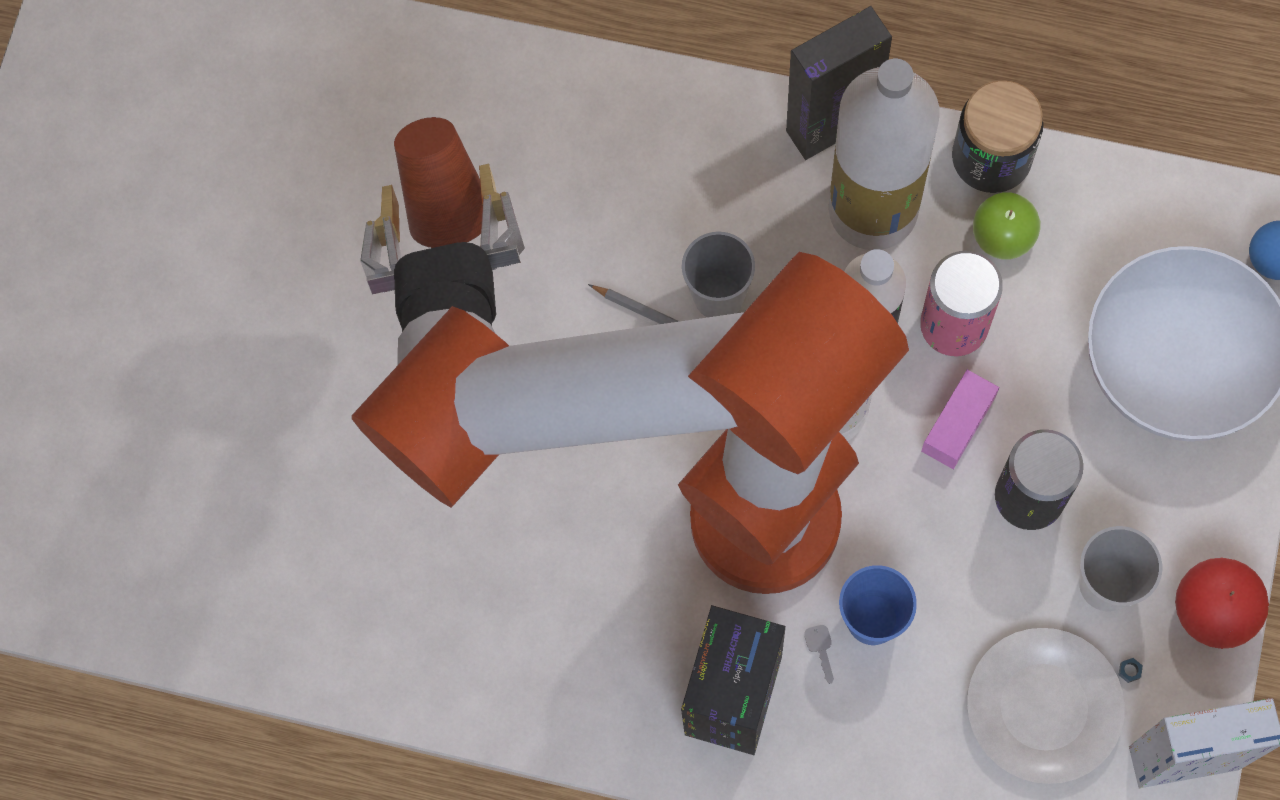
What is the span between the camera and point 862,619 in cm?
210.4

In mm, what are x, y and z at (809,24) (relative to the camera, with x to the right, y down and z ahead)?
(240, -531, 3209)

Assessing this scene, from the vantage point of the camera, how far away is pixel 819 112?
2.140 meters

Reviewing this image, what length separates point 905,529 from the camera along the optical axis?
2130 millimetres

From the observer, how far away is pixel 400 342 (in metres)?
1.810

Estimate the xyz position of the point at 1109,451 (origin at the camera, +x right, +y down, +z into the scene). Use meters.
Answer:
(0.443, 0.049, 2.144)

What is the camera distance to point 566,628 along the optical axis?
2.116m

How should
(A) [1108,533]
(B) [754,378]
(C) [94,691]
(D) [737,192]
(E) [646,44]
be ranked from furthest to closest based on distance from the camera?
(E) [646,44] > (C) [94,691] > (D) [737,192] > (A) [1108,533] > (B) [754,378]

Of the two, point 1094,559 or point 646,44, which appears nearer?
point 1094,559

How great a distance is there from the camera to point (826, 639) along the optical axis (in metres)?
2.101

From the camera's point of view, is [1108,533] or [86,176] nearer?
[1108,533]

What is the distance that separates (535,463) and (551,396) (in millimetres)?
488

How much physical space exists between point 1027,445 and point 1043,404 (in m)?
0.146

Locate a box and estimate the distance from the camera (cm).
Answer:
[732, 680], 193.5 cm

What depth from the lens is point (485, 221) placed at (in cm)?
191.1

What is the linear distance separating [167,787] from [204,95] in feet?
3.463

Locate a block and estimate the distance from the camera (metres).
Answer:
(960, 419), 2.122 metres

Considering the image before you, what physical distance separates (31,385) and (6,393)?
0.083 feet

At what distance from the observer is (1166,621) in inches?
82.53
